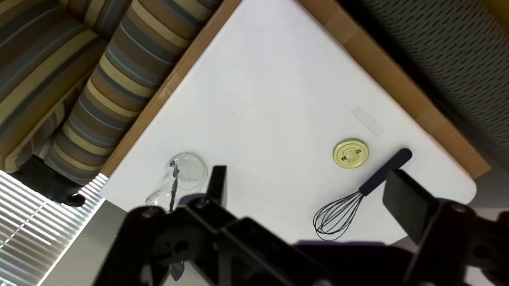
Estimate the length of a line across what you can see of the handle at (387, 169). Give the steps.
Actual size: about 12.5 cm
Edge pixels: (362, 194), (409, 150)
Size in the image = sqrt((409 - 362)^2 + (194 - 150)^2) = 64 px
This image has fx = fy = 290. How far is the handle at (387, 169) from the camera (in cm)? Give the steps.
Depth = focal length * actual size / size in the image = 290 * 12.5 / 64 = 56.6 cm
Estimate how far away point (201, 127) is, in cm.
58.2
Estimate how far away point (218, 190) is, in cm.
12.7
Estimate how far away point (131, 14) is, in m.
0.558
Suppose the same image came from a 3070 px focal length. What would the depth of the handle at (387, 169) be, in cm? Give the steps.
Depth = focal length * actual size / size in the image = 3070 * 12.5 / 64 = 599.6 cm
